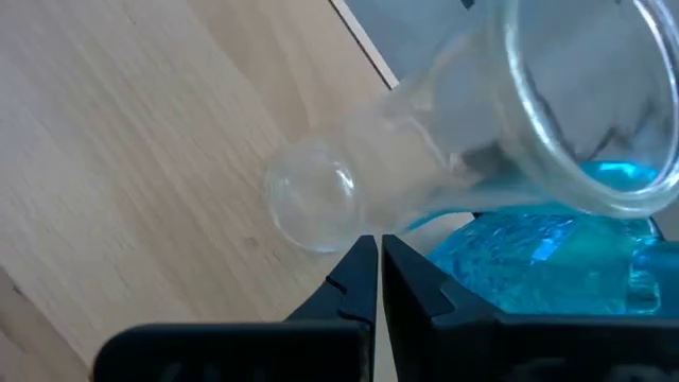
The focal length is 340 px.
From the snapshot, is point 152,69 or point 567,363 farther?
point 152,69

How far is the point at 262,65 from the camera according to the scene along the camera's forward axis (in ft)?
0.59

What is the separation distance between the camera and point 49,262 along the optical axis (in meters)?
0.14

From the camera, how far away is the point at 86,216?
0.14 m

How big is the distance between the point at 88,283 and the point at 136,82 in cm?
9.1

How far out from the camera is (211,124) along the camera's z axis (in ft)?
0.55

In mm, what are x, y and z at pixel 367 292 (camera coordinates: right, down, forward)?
(4, 20, 68)

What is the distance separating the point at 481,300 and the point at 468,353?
0.074 feet

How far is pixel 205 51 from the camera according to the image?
0.17 m

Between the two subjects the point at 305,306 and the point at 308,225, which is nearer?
the point at 305,306

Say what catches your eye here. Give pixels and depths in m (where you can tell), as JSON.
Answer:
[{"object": "tall clear vase", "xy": [446, 159]}, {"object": "teal vase", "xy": [552, 255], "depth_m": 0.118}]

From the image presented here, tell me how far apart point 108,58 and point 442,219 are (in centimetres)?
18.9

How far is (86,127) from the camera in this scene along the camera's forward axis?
14.8 centimetres

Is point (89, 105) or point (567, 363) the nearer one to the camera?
point (567, 363)

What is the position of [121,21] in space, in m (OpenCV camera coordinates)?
(-0.105, -0.079, 0.159)

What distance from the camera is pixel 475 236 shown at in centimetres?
16.3

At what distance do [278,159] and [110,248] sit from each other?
8.3cm

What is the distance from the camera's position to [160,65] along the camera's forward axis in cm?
16.3
